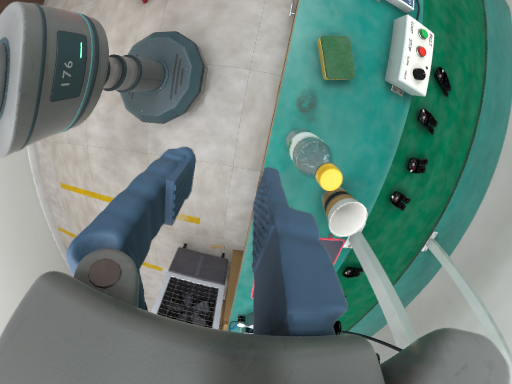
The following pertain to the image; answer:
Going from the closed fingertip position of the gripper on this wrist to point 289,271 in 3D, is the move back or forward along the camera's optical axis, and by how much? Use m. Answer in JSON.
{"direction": "back", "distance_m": 0.090}

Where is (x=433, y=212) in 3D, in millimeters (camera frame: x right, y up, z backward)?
(659, -76, -533)

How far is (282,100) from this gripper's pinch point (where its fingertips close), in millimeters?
310

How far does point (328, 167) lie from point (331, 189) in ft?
0.093

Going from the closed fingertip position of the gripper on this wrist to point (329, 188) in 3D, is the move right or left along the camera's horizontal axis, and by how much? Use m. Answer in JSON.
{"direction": "right", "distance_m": 0.091}

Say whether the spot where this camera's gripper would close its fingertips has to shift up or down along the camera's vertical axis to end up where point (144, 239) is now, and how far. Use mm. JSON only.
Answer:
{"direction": "down", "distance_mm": 24}

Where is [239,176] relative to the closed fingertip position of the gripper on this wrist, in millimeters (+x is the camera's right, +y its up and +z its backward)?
(-107, 95, -1130)

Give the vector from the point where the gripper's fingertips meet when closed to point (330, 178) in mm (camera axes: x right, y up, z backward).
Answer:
(90, 12, -88)

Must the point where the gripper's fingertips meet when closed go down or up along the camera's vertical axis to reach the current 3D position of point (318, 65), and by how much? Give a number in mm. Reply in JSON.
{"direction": "up", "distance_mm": 261}

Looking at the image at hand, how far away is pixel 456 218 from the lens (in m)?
0.537

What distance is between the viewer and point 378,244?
58.9 cm

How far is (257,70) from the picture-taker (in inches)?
38.48

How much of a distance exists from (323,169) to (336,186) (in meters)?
0.028

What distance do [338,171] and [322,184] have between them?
26 millimetres

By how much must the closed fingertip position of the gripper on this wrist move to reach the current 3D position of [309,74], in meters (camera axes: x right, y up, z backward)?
(0.110, 0.241, -0.213)

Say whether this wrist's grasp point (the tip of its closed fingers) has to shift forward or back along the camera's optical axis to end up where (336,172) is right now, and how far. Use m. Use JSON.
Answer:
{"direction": "forward", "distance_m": 0.084}

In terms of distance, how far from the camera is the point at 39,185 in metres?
1.257

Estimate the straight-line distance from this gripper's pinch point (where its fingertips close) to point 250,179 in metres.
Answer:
1.143

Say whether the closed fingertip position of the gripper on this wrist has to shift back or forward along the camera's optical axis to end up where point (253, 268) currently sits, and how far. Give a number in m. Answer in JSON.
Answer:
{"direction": "back", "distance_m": 0.053}

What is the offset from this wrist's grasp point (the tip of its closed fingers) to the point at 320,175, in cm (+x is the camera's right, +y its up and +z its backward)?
(7.7, 1.6, -9.0)
